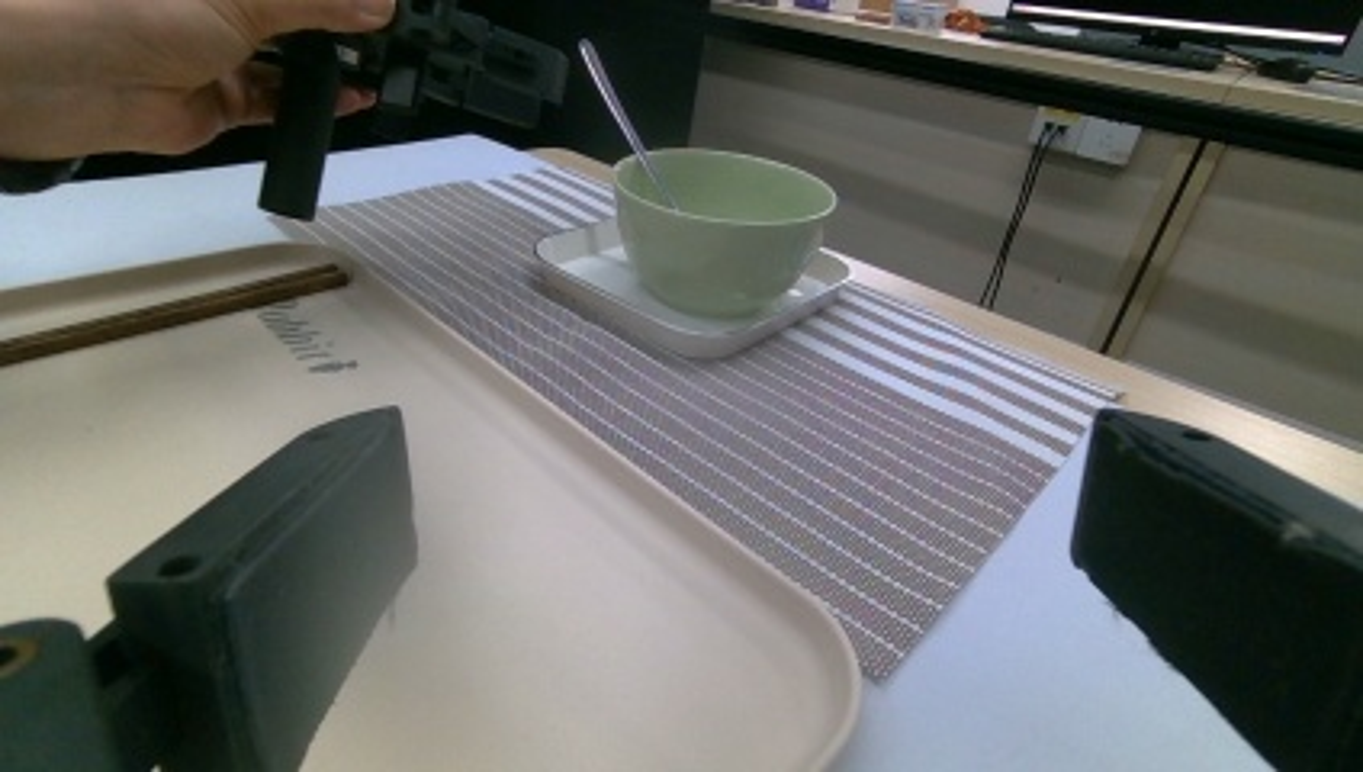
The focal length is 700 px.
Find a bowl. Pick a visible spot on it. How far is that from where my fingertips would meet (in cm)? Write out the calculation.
Where the fingertips would meet: pixel (736, 425), depth ≈ 11.2 cm
Bowl: pixel (721, 249), depth ≈ 33.3 cm
Ahead = object depth − fingertip depth = 33.3 − 11.2 = 22.1 cm
Right of the fingertips ≈ 1.1 cm
Down from the fingertips ≈ -7.1 cm
Distance = √(ahead² + right² + down²) = √(22.1² + 1.1² + (-7.1)²) = 23.2 cm
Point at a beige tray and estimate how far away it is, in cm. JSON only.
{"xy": [599, 644], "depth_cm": 20.0}
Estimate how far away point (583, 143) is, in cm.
126.2
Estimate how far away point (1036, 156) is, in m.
1.322
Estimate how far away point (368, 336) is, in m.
0.328
